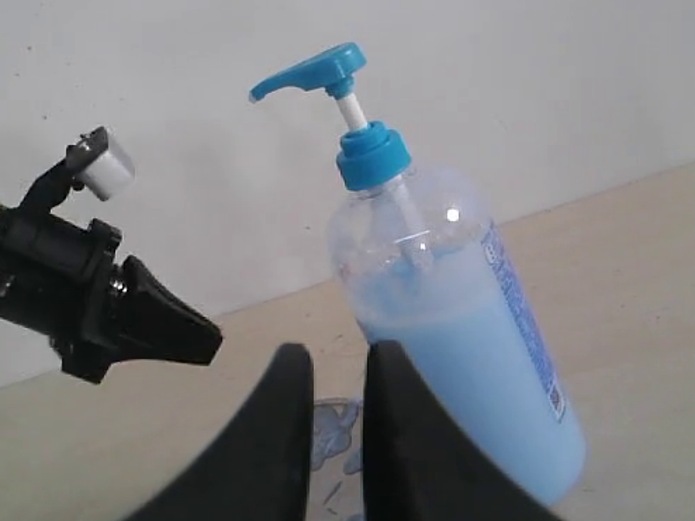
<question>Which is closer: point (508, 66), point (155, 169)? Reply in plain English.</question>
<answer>Of point (508, 66) and point (155, 169), the camera is closer to point (508, 66).</answer>
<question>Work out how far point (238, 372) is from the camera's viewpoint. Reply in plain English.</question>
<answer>The estimated depth of point (238, 372) from the camera is 672 millimeters.</answer>
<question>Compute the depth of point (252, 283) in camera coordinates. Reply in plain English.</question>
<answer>The camera is separated from point (252, 283) by 772 millimeters.</answer>
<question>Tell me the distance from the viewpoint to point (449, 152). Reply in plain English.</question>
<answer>From the lens, point (449, 152) is about 662 millimeters away.</answer>
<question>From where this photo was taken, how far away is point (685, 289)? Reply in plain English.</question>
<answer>From the look of it, point (685, 289) is 489 millimeters from the camera.</answer>
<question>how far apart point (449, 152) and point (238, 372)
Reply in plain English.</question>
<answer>Point (449, 152) and point (238, 372) are 292 millimeters apart.</answer>
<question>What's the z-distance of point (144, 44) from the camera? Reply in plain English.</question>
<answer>The range from the camera to point (144, 44) is 647 millimeters.</answer>
